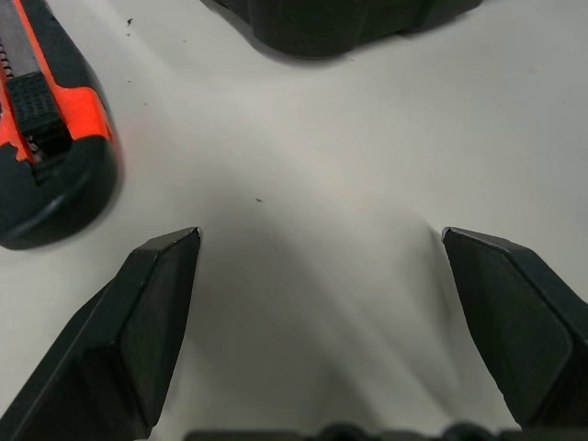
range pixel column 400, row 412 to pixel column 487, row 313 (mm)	33
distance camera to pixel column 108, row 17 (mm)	152
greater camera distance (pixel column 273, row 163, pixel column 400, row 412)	pixel column 273, row 163
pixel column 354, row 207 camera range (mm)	114
